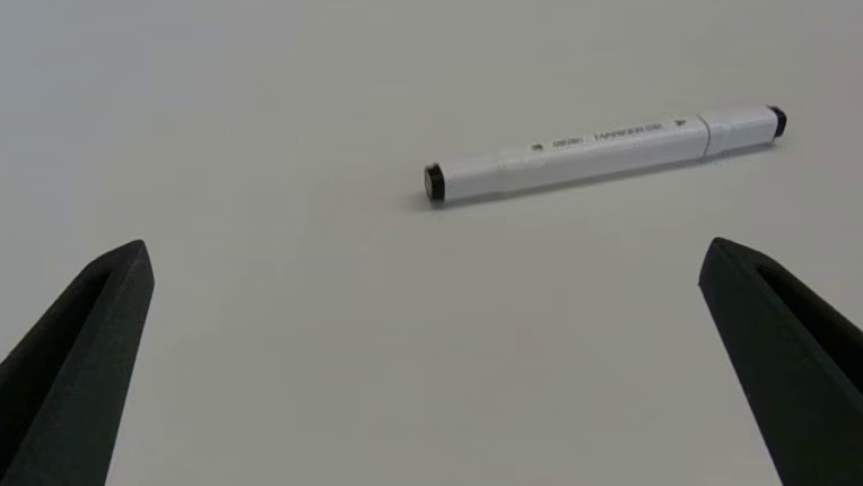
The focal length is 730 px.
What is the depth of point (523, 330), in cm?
24.1
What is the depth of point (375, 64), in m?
0.384
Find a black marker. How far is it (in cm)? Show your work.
Position in the image: (604, 152)
Edge pixels: (424, 186), (787, 121)
Size in pixels = √((787 − 424)² + (186 − 121)²) = 369 px
Actual size ≈ 15.6 cm
Depth = focal length × actual size ÷ size in pixels = 730 × 15.6 ÷ 369 = 30.9 cm
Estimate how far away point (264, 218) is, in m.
0.295
